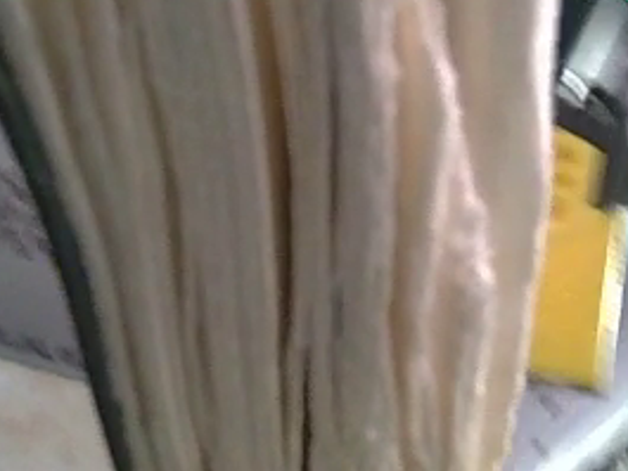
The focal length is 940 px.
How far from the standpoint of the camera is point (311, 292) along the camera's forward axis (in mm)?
55

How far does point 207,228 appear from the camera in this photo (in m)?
0.054

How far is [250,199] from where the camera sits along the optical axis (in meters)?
0.054

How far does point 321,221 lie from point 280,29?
0.011 metres

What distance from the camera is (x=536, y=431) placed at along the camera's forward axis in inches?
18.61

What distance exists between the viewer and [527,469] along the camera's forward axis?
0.458 m

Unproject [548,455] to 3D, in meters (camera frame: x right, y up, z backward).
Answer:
(0.115, -0.107, -0.466)

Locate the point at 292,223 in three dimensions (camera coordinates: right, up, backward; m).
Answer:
(-0.001, 0.001, -0.054)

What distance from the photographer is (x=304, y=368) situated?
0.056m

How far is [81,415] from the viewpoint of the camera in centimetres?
66.1

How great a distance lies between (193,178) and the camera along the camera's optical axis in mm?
53

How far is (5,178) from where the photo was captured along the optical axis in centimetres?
72.9

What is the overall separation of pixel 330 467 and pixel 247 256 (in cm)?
1.4

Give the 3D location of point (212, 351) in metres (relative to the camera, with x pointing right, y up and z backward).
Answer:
(-0.006, -0.007, -0.056)
